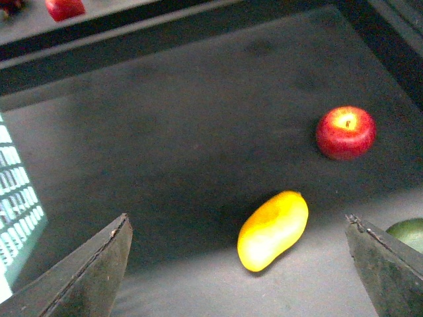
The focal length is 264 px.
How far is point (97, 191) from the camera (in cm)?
47.4
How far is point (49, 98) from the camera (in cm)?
61.3
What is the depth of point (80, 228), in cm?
44.2
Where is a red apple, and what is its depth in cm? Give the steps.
Pixel: (345, 131)
Endpoints: (346, 106), (346, 159)
Size in the image = 159 - 106 = 53 px
Physical size: about 8.1 cm
Depth = focal length * physical size / size in the image = 264 * 8.1 / 53 = 40.3 cm
